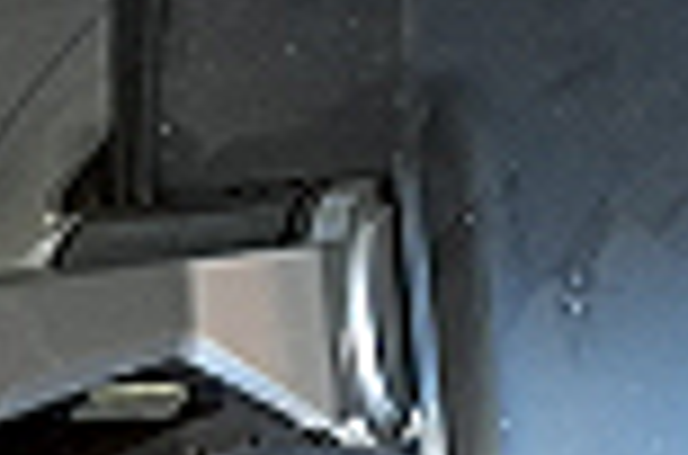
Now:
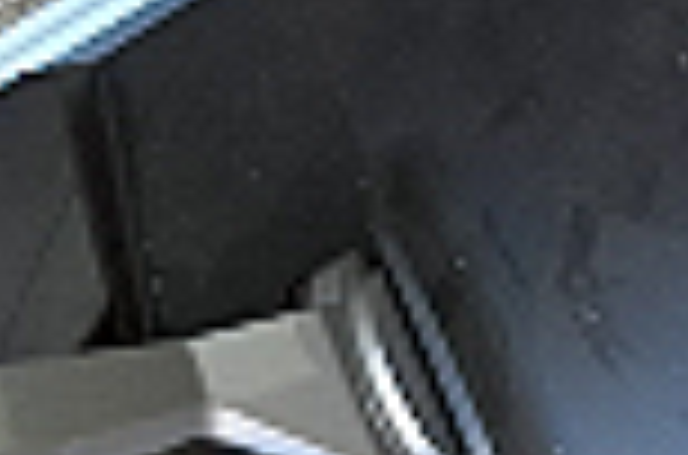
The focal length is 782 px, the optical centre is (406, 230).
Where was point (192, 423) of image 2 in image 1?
[170, 345]
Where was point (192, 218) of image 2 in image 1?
[216, 69]
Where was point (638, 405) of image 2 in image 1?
[592, 407]
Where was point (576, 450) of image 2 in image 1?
[520, 429]
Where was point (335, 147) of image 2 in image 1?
[381, 46]
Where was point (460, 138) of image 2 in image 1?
[511, 89]
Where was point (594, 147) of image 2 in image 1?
[641, 147]
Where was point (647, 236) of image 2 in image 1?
[660, 254]
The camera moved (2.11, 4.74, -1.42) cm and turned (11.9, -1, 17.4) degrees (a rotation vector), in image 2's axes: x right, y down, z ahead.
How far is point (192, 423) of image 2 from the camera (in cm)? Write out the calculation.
In image 1: (170, 345)
Lens distortion: small
With the camera's turn undone = (170, 345) rotated by (-11.9, 1, -17.4) degrees = (243, 584)
Parallax in y = 584 - 423 = 161 px
Pixels from centre = 584 - 230 = 354 px
Depth = (focal length * move down - pixels from centre * move ahead) / parallax = (782 * 4.74 - 354 * (-1.42)) / 161 = (3706.68 - (-502.68)) / 161 = 4209.36 / 161 = 26.1 cm
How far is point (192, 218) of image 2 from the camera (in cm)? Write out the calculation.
In image 1: (216, 69)
Lens distortion: small
With the camera's turn undone = (216, 69) rotated by (-11.9, 1, -17.4) degrees = (218, 292)
Parallax in y = 292 - 218 = 74 px
Pixels from centre = 292 - 230 = 62 px
Depth = (focal length * move down - pixels from centre * move ahead) / parallax = (782 * 4.74 - 62 * (-1.42)) / 74 = (3706.68 - (-88.04)) / 74 = 3794.72 / 74 = 51.3 cm
